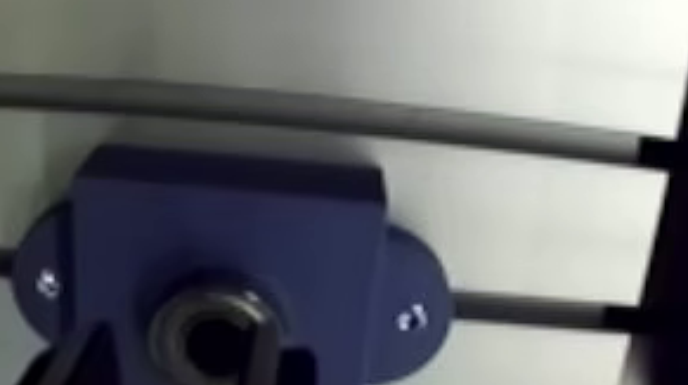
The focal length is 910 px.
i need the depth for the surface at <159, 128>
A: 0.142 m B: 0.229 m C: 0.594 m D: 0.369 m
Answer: B
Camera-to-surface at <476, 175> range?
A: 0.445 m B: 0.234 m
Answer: B
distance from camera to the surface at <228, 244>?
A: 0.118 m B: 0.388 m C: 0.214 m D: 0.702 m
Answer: C
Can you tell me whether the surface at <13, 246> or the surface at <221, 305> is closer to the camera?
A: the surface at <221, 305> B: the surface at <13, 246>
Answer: A
